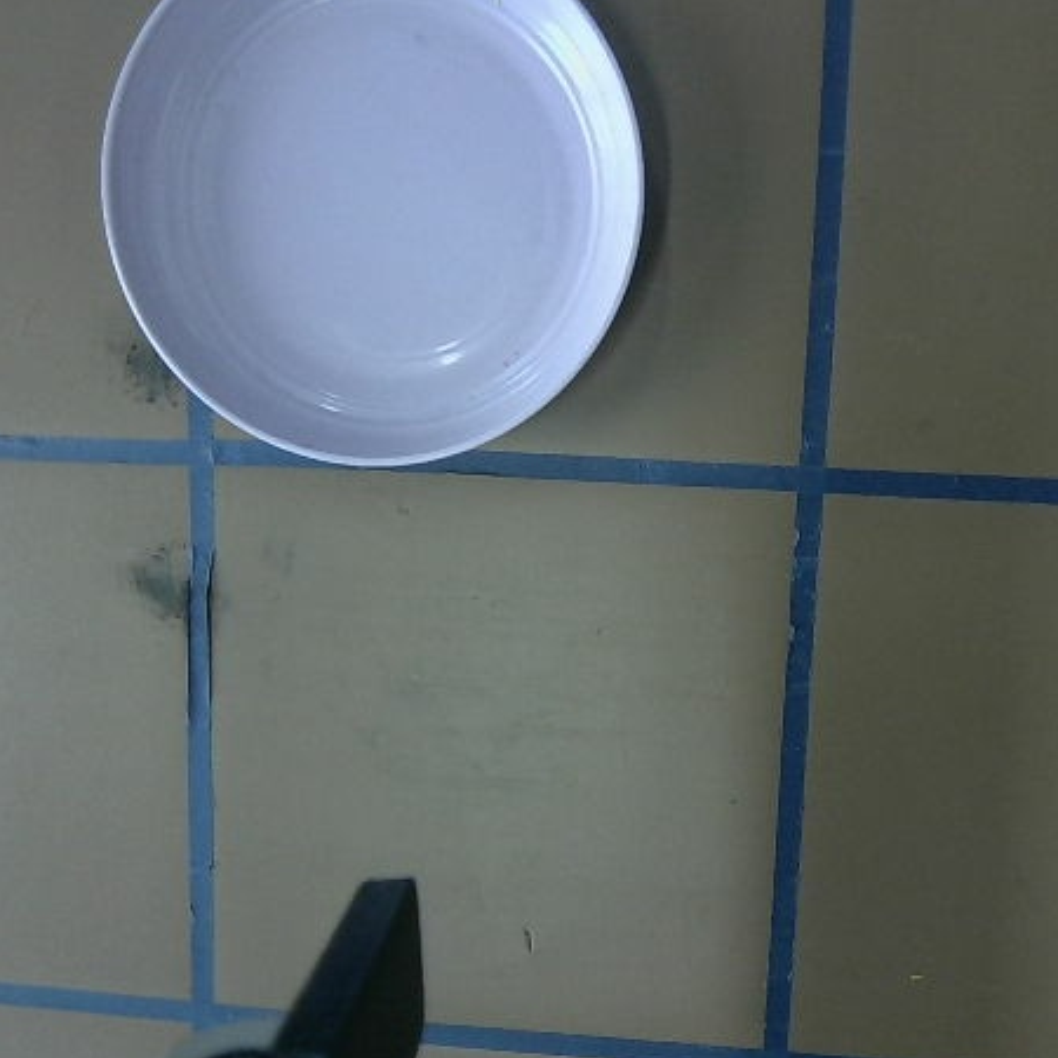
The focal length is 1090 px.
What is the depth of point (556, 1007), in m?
0.45
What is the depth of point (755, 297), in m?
0.41
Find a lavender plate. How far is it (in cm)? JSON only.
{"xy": [372, 186], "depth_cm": 41.2}
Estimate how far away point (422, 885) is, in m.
0.45
